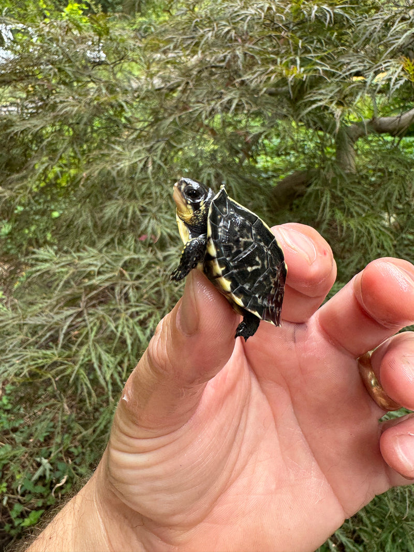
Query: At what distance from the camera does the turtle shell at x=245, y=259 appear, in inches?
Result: Somewhere near 4.6 inches.
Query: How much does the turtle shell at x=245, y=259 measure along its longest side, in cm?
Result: Maybe 3.2 centimetres.
